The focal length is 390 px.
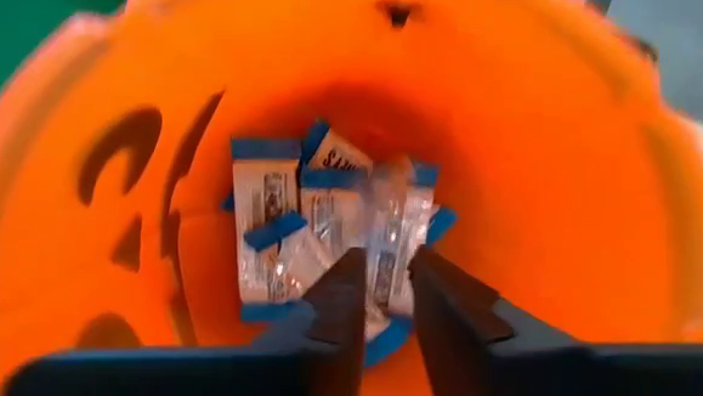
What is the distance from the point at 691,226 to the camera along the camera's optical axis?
0.097 meters

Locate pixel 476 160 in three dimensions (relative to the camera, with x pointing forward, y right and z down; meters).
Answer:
(0.177, 0.056, -0.017)

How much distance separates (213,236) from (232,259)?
0.053ft

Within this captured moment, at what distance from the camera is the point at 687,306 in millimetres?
104

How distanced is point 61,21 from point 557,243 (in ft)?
0.785

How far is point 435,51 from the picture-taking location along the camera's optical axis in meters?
0.114

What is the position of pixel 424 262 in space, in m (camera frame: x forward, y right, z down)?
(0.092, 0.017, 0.015)

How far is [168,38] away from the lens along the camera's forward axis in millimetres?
84

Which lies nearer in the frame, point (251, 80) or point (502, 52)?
point (502, 52)

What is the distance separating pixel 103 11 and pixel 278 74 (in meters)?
0.113

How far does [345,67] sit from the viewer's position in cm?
14.8

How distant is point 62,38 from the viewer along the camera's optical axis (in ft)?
0.226

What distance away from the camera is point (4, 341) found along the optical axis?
0.085m

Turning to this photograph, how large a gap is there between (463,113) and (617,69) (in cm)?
6.8

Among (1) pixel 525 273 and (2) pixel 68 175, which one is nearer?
(2) pixel 68 175

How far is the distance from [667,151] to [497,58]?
4.6 centimetres

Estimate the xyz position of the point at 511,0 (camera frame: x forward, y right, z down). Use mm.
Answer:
(83, 34, -42)

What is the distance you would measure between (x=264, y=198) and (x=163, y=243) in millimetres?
47

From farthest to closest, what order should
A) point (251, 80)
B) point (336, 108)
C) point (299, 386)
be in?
point (336, 108) > point (251, 80) > point (299, 386)

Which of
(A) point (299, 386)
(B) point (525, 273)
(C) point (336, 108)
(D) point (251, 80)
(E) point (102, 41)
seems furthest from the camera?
(C) point (336, 108)

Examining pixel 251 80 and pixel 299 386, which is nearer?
pixel 299 386

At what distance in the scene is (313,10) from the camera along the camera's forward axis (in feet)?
0.313

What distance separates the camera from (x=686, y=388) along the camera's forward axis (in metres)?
0.035
